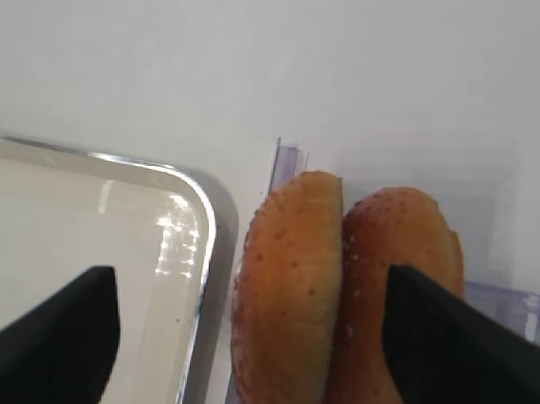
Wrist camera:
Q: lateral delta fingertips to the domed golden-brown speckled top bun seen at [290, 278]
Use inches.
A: right: 0.4 inches
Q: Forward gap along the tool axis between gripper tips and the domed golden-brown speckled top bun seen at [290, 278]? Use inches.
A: 0.4 inches
